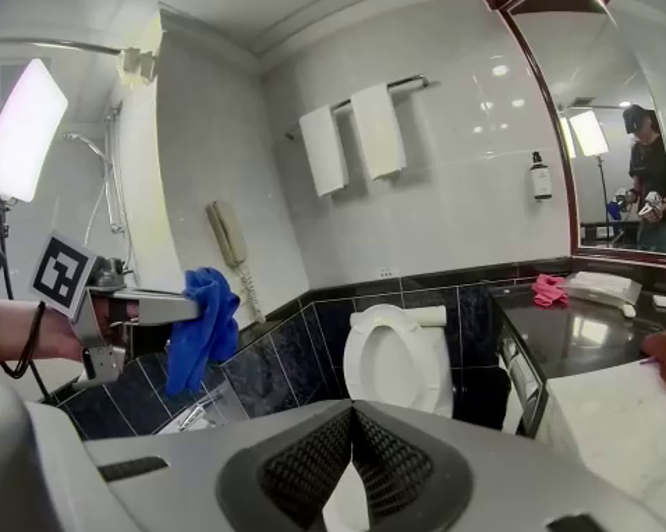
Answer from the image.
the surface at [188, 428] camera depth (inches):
29.0
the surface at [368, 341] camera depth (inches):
28.1
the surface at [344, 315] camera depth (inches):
39.7
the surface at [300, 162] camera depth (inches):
37.2
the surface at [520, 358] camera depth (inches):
14.7
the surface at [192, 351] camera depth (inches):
8.2
